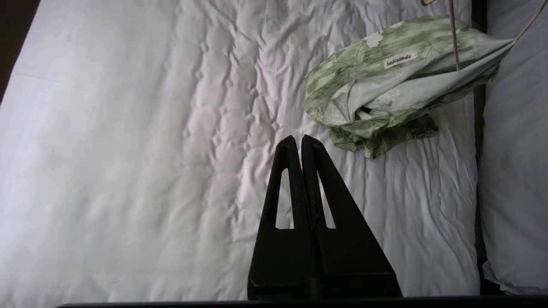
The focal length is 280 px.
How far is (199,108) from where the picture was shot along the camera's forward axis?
567mm

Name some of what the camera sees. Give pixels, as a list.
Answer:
- small white label [399, 60]
- shirt [398, 81]

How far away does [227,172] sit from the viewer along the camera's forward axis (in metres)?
0.566

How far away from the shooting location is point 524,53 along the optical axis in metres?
1.208

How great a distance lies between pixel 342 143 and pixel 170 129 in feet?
1.235

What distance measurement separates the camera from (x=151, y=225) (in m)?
0.492

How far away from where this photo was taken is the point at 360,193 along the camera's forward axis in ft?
2.213

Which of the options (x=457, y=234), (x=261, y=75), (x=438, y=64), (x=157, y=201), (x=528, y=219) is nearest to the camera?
(x=438, y=64)

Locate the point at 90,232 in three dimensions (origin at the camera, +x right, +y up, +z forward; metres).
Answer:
(-0.302, -0.123, 0.454)

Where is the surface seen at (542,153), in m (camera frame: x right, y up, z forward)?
(1.104, 0.017, 1.125)

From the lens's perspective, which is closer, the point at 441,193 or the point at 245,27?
the point at 245,27

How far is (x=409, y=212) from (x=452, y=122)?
1.089 ft

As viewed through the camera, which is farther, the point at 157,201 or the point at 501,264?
the point at 501,264

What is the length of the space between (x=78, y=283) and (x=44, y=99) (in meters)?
0.311

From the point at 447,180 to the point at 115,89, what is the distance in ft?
2.795

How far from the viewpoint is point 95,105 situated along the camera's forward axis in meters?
0.488

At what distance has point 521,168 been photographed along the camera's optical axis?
117.8 centimetres

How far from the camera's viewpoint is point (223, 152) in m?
0.570
